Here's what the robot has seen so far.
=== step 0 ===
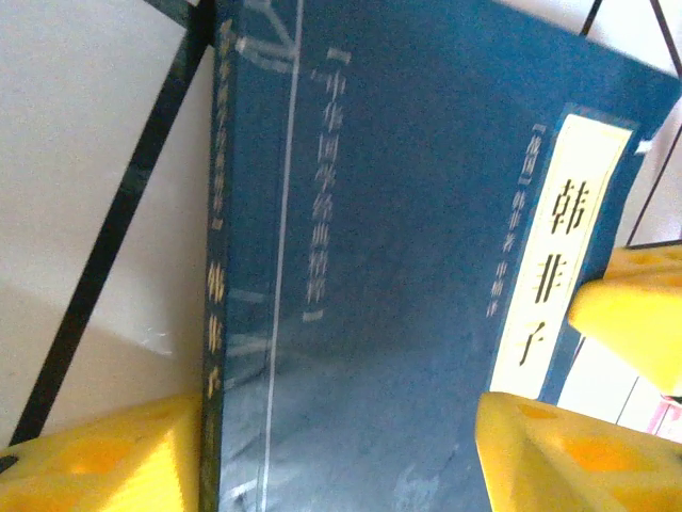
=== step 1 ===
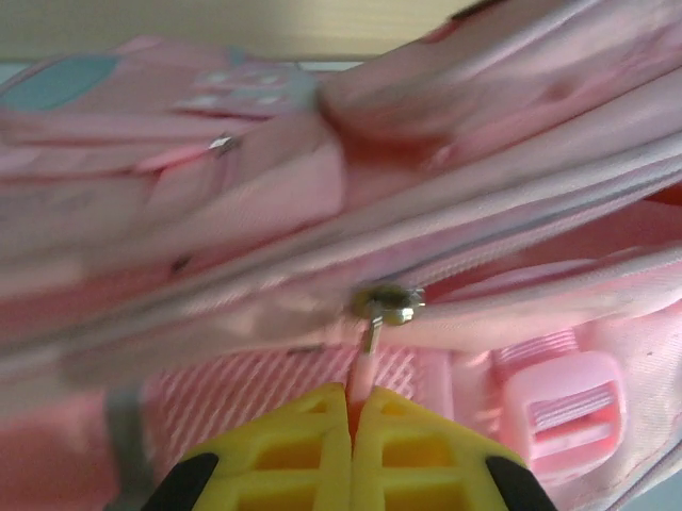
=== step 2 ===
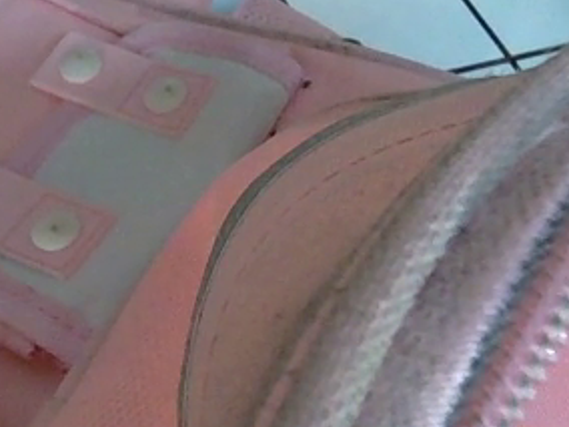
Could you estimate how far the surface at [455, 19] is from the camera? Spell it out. forty-four centimetres
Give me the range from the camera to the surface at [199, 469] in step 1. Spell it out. six centimetres
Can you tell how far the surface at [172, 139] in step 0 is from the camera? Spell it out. seven centimetres
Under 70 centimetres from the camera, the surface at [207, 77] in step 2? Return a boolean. true
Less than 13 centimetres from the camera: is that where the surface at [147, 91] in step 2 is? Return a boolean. false
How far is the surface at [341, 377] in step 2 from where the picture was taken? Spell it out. six centimetres
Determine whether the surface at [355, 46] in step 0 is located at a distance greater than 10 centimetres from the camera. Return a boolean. false
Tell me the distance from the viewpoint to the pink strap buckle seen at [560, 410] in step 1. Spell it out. eleven centimetres
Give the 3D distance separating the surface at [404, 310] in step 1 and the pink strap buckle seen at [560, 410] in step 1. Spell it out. six centimetres
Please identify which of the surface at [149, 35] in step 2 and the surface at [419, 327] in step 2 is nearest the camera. the surface at [419, 327] in step 2
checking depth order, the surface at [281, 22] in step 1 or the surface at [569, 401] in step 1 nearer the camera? the surface at [569, 401] in step 1
